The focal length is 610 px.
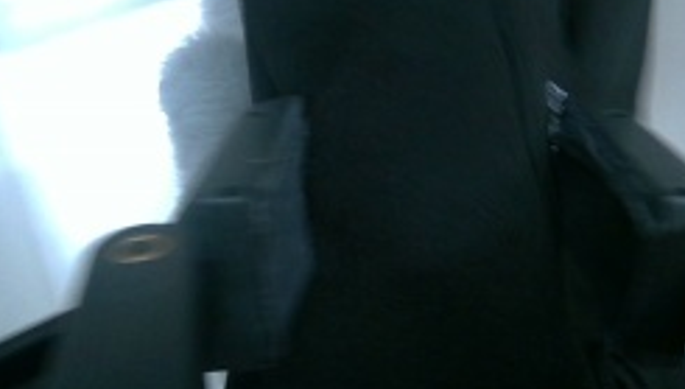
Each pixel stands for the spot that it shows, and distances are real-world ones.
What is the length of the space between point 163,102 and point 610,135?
144mm

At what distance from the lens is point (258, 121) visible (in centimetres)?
10.0

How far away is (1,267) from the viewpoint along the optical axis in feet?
0.602

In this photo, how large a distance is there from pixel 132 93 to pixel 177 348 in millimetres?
149

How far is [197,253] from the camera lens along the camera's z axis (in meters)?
0.077

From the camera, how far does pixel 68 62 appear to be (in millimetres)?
194

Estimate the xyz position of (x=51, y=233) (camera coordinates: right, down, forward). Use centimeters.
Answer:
(-8.5, 1.1, 18.6)

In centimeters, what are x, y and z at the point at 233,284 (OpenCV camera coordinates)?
(-1.4, 1.1, 8.1)

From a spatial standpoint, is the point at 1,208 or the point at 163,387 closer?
the point at 163,387

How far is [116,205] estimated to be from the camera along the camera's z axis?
188mm

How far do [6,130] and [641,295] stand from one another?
0.599ft

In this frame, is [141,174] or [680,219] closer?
[680,219]

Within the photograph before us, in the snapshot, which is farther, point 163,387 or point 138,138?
point 138,138

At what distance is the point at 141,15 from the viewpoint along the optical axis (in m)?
0.198

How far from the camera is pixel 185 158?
191 millimetres

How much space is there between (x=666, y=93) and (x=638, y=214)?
16.3 centimetres

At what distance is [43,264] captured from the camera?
0.184 meters

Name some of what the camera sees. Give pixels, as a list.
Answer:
- black fabric [429,32]
